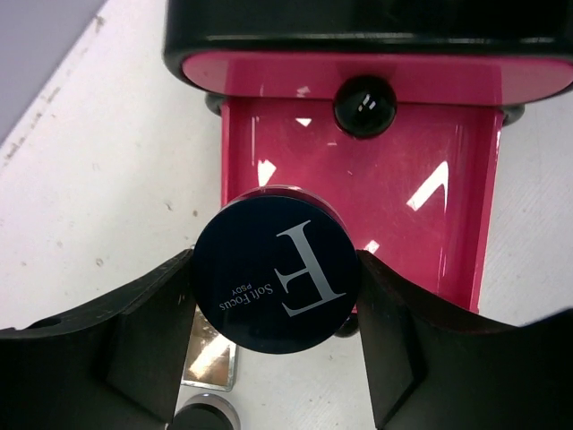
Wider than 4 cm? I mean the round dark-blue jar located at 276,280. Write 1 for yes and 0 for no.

1

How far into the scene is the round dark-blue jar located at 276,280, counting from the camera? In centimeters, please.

12.7

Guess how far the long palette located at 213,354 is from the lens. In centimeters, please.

31.8

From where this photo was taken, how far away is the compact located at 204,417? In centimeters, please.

29.8

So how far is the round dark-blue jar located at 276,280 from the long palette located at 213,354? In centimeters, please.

22.5

